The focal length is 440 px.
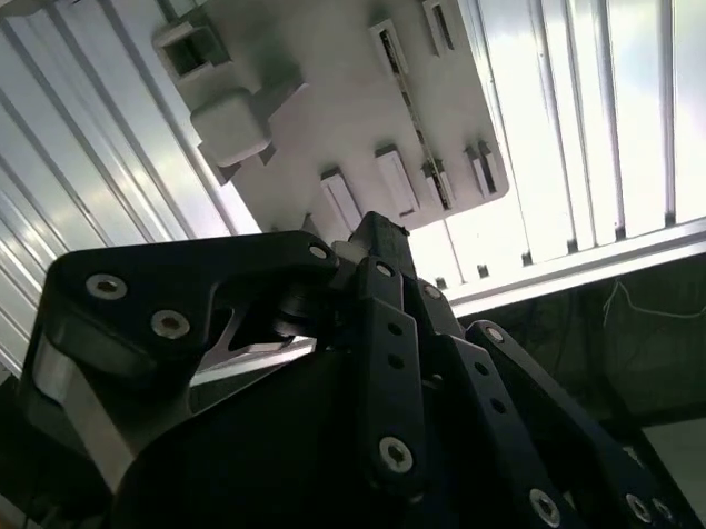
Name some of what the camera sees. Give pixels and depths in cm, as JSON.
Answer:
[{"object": "tray", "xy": [331, 98], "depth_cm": 32.2}]

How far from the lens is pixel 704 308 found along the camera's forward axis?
132.5 centimetres

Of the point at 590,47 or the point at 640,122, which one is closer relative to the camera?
the point at 590,47

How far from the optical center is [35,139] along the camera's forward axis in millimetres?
356

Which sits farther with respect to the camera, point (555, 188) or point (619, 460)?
point (555, 188)

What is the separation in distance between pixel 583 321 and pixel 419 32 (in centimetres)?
131.0

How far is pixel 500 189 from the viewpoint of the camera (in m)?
0.344

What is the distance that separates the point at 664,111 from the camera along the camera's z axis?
0.325 meters

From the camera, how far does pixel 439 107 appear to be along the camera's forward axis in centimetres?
32.2

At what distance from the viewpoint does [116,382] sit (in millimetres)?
72

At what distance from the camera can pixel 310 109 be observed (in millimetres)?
327

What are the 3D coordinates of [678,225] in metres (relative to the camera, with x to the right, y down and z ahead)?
(0.276, -0.033, 0.370)

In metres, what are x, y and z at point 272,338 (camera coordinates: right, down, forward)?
(-0.021, 0.019, 0.114)

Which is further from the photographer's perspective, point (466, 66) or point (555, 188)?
point (555, 188)

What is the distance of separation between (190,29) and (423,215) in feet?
0.703

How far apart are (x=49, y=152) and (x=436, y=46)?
0.321 meters

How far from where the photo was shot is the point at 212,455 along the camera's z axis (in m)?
0.062

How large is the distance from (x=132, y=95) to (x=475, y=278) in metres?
0.326
